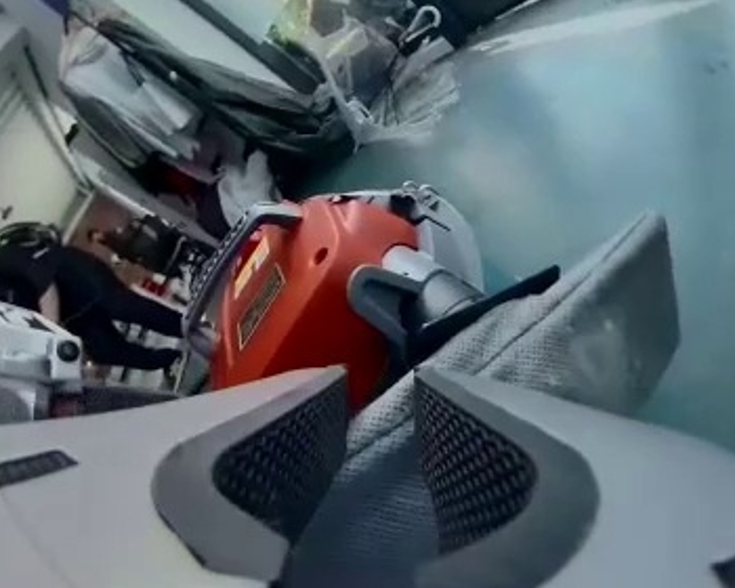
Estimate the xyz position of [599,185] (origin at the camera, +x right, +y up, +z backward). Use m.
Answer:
(0.398, 0.165, -0.441)

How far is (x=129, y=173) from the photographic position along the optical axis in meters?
1.544

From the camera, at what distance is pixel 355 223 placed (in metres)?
0.206

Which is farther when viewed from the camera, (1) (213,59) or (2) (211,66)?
(1) (213,59)

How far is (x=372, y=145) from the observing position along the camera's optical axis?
3.646 feet

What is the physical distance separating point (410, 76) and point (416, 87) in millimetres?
90

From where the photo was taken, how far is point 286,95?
1.125 m

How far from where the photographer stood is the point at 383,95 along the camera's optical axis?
1053mm

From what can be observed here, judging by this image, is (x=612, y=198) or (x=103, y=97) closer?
(x=612, y=198)

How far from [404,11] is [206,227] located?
1405 mm

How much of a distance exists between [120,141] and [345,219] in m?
1.648

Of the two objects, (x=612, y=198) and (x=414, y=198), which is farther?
(x=612, y=198)

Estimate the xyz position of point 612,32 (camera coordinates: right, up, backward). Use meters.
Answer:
(0.584, 0.574, -0.453)

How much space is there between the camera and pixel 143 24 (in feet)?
2.980

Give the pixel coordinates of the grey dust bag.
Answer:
(603, 303)

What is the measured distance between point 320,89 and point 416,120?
2.318 feet

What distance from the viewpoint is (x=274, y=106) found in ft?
3.604

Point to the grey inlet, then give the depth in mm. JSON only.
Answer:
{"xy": [423, 290], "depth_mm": 175}

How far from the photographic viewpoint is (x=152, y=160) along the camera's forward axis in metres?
1.405
